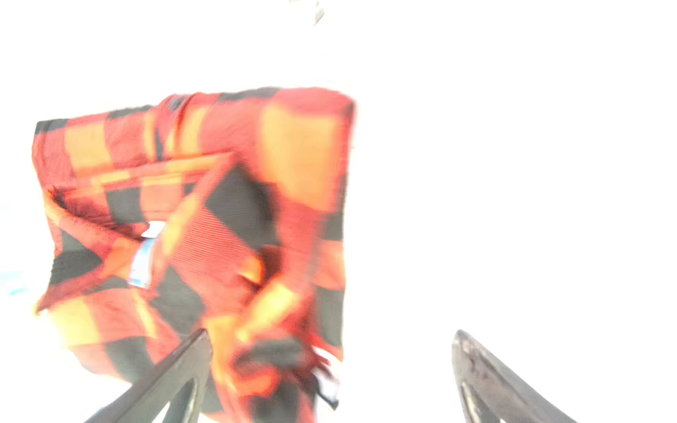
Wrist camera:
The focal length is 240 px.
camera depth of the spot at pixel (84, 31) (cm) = 19.3
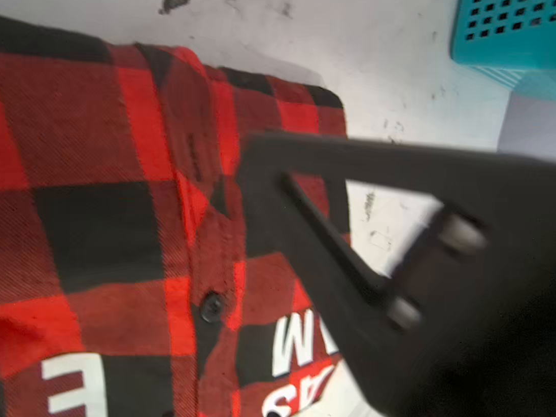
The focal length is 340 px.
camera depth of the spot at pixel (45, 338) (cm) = 11.7
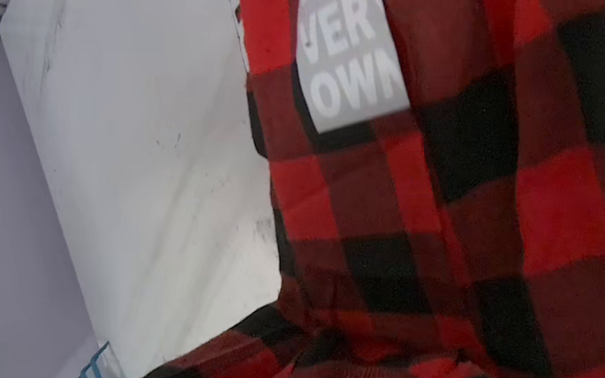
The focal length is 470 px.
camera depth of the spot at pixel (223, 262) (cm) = 38.1
